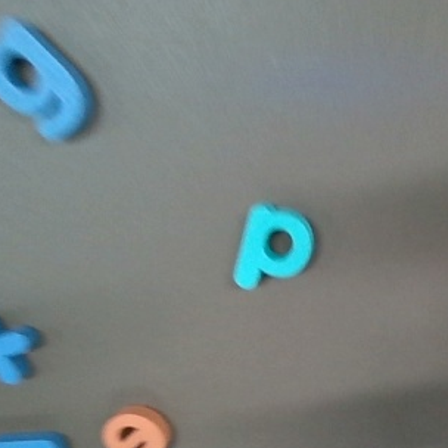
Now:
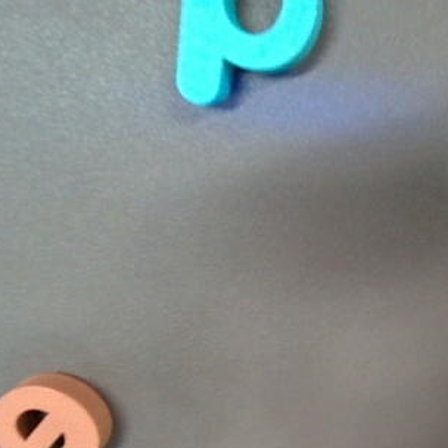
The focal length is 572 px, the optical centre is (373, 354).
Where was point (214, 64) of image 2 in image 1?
[254, 271]
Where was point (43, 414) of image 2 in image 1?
[133, 430]
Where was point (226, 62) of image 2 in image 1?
[260, 271]
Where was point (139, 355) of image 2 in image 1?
[191, 402]
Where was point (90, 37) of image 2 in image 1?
[190, 245]
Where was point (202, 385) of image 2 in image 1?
[225, 421]
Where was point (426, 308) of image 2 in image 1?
[354, 394]
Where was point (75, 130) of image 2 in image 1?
[174, 286]
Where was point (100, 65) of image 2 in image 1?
[193, 258]
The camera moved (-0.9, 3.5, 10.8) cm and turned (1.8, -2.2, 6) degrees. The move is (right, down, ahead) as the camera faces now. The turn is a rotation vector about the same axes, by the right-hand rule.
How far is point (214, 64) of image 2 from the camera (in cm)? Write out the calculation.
Match in image 1: (254, 271)
Lens distortion: small
Without the rotation = (254, 271) rotated by (-1.8, 2.2, -6) degrees = (270, 301)
Disparity in y = 301 - 64 = 237 px
Pixels from centre = 301 - 354 = -53 px
Depth = (focal length · move down - pixels from centre · move ahead) / disparity = (572 · 3.5 - (-53) · 10.8) / 237 = (2002 - (-572.4)) / 237 = 2574.4 / 237 = 10.9 cm
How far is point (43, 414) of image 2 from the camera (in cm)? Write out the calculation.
Match in image 1: (133, 430)
Lens distortion: small
Without the rotation = (133, 430) rotated by (-1.8, 2.2, -6) degrees = (167, 470)
Disparity in x = 167 - 43 = 124 px
Pixels from centre = 167 - 373 = -206 px
Depth = (focal length · move right - pixels from centre · move ahead) / disparity = (572 · (-0.9) - (-206) · 10.8) / 124 = (-514.8 - (-2224.8)) / 124 = 1710 / 124 = 13.8 cm
